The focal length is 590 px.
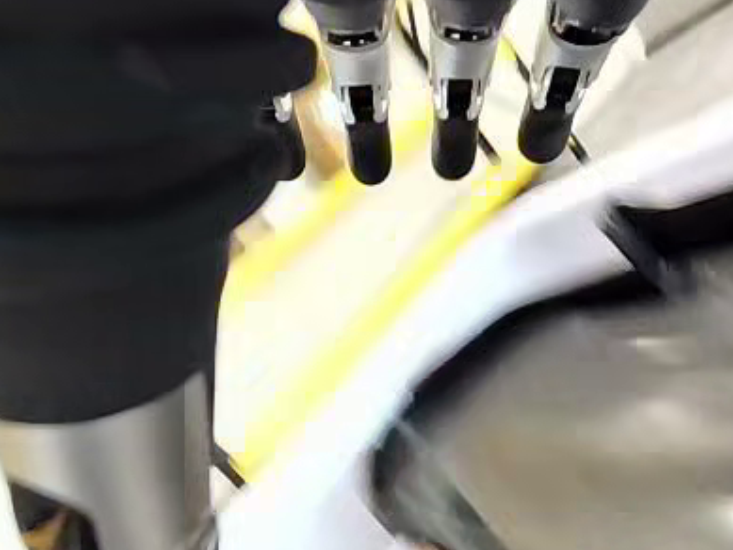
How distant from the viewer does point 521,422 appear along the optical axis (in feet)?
0.686

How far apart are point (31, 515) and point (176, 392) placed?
2.1 centimetres

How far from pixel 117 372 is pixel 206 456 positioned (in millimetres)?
20

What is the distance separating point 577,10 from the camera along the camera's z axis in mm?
105

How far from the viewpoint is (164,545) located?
0.075 m

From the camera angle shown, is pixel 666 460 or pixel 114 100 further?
pixel 666 460

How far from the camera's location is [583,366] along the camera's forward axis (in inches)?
8.35

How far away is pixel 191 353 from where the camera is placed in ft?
0.221

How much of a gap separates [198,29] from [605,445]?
173mm

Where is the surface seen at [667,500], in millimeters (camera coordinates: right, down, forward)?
(82, 62, 156)

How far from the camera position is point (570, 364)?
0.217 m

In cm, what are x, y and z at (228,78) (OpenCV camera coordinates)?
(-1.3, -1.8, 5.7)

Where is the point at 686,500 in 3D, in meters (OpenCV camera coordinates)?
(0.086, 0.060, 0.152)

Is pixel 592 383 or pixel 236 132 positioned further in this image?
pixel 592 383

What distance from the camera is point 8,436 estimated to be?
6.6cm

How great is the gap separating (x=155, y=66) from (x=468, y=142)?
0.128 m

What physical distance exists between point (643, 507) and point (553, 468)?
0.034 meters

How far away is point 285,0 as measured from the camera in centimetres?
5.7

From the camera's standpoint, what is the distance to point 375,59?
0.486ft

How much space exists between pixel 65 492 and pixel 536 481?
0.511ft

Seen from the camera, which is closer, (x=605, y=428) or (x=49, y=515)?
(x=49, y=515)
